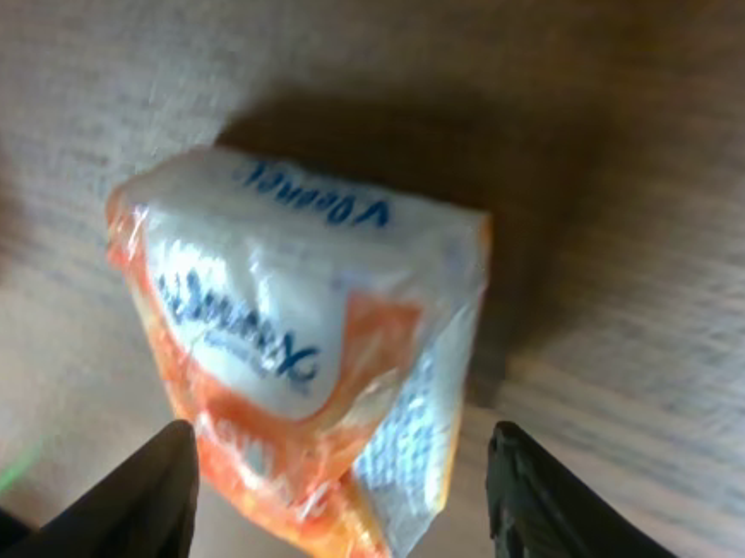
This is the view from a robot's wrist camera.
Input: Is the limp wipes pack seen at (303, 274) positioned less than 9 centimeters from the arm's fingertips?
Output: yes
